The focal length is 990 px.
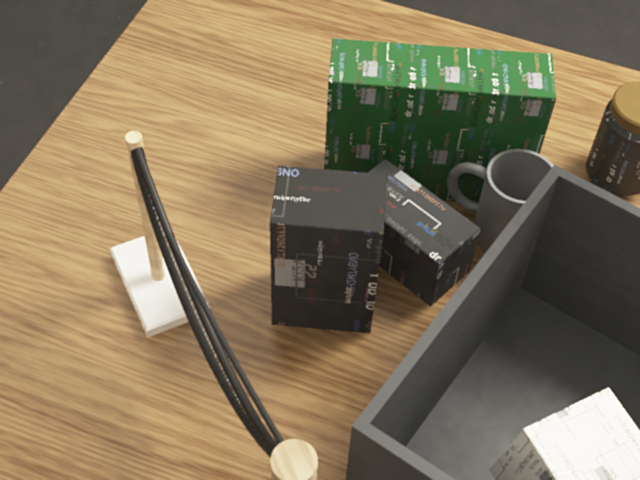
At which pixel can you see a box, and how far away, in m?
(326, 248), 0.825 m

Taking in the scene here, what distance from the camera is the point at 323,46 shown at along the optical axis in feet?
3.812

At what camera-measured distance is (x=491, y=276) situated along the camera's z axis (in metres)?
0.796

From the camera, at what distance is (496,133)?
3.084 ft

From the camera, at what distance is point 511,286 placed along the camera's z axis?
2.972 ft

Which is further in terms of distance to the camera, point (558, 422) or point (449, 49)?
point (449, 49)

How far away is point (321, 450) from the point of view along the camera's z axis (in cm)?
85.4

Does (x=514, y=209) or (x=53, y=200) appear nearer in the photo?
(x=514, y=209)

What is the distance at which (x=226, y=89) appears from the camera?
111.5 cm

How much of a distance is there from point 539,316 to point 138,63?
1.760 ft

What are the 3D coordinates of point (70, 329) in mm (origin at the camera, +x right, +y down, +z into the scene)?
(-232, 83, 920)

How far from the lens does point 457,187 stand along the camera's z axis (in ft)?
3.232

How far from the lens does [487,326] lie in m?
0.904

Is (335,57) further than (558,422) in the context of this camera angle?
Yes

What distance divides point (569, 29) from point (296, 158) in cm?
128.9

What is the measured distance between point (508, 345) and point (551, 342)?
0.041 meters

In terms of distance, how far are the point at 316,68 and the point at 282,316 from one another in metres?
0.351

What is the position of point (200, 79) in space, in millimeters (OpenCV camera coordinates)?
(-136, -182, 1123)
